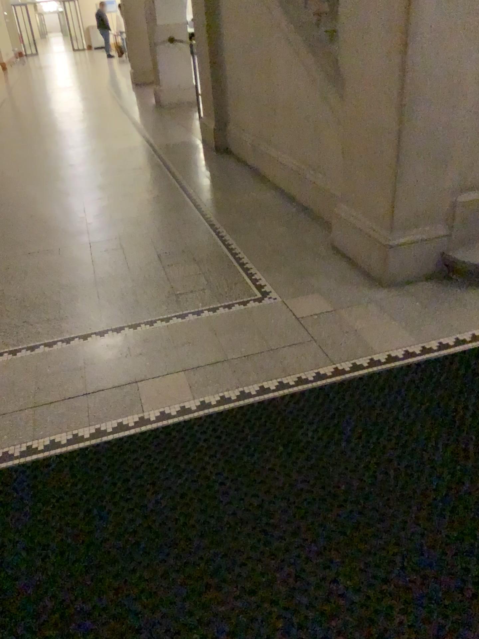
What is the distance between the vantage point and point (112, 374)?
7.29ft

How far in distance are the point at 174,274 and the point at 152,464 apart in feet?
4.75

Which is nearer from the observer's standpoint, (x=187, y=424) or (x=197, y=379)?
(x=187, y=424)

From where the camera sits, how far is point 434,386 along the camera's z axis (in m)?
1.99

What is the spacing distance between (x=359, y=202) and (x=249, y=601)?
2.10 metres

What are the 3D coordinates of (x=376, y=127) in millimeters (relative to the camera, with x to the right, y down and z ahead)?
(654, -875, 2494)

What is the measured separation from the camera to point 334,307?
2.56 metres

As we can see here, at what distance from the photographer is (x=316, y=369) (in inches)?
84.2

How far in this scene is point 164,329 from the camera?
98.5 inches

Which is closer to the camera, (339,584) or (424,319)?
(339,584)

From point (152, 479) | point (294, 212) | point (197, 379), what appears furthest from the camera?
point (294, 212)

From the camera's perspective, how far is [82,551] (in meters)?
1.50

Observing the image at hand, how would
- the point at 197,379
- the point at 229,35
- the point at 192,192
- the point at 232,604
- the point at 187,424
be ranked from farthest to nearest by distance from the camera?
the point at 229,35
the point at 192,192
the point at 197,379
the point at 187,424
the point at 232,604

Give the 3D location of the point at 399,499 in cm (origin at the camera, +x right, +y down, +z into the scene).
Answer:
(48, 55, 157)

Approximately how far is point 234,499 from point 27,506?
649 mm

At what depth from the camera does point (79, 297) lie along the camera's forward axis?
286cm

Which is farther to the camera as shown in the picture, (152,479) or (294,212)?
(294,212)

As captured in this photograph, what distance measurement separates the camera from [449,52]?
2.26 metres

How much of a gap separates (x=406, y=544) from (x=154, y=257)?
2.27 metres

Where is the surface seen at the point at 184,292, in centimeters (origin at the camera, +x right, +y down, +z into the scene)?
(-29, -11, 283)

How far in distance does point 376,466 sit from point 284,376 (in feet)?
1.83

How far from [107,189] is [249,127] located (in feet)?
4.51

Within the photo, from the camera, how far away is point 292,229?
348cm
